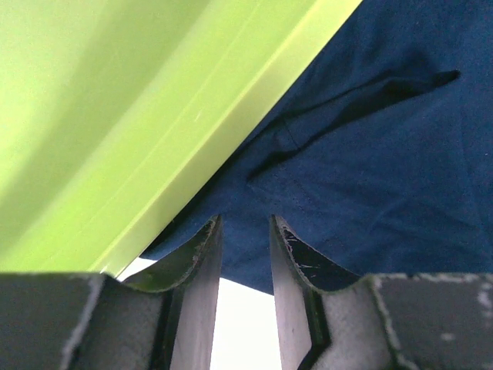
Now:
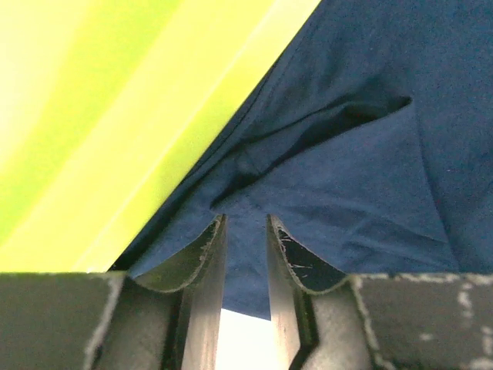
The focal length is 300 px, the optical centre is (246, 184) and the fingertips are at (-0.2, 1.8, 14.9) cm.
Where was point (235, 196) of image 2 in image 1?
[273, 170]
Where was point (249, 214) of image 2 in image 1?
[286, 190]
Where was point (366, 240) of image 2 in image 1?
[397, 223]
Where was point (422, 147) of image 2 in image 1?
[463, 126]
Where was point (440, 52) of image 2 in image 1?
[486, 28]
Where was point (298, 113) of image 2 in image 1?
[340, 88]
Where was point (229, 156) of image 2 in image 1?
[268, 131]
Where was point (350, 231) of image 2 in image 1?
[383, 212]
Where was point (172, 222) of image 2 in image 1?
[209, 196]
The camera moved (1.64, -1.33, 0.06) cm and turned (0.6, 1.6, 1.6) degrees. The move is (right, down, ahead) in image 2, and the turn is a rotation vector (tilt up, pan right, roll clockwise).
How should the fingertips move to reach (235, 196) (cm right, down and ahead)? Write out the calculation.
Match in image 1: (273, 170)
Lens distortion: small
Without the rotation = (273, 170) rotated by (-0.6, -1.6, -1.6) degrees = (264, 173)
Shift in x = 264 − 235 = 29 px
Pixels from centre = 264 − 246 = 18 px
Depth = (focal length × move right − pixels from centre × move ahead) ÷ shift = (300 × 1.64 − 18 × 0.06) ÷ 29 = (492 − 1.08) ÷ 29 = 490.92 ÷ 29 = 16.9 cm
Right of the camera = (x − centre x) × depth ÷ focal length = (235 − 246) × 16.9 ÷ 300 = -0.6 cm
Down from the camera = (y − centre y) × depth ÷ focal length = (196 − 184) × 16.9 ÷ 300 = 0.7 cm
From the fingertips = (right, down, depth) − fingertips = (-0.6, 0.7, 16.9) − (-0.2, 1.8, 14.9) = (-0.4, -1.1, 2.0) cm
Would closing now pinch that exact spot? no
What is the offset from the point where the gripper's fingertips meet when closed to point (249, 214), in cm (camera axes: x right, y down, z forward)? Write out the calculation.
Match in image 1: (286, 190)
Lens distortion: small
Without the rotation = (286, 190) rotated by (-0.6, -1.6, -1.6) degrees = (278, 192)
Shift in x = 278 − 249 = 29 px
Pixels from centre = 278 − 246 = 32 px
Depth = (focal length × move right − pixels from centre × move ahead) ÷ shift = (300 × 1.64 − 32 × 0.06) ÷ 29 = (492 − 1.92) ÷ 29 = 490.08 ÷ 29 = 16.9 cm
Right of the camera = (x − centre x) × depth ÷ focal length = (249 − 246) × 16.9 ÷ 300 = 0.2 cm
Down from the camera = (y − centre y) × depth ÷ focal length = (214 − 184) × 16.9 ÷ 300 = 1.7 cm
From the fingertips = (right, down, depth) − fingertips = (0.2, 1.7, 16.9) − (-0.2, 1.8, 14.9) = (0.4, -0.1, 2.0) cm
Would closing now pinch that exact spot? maybe
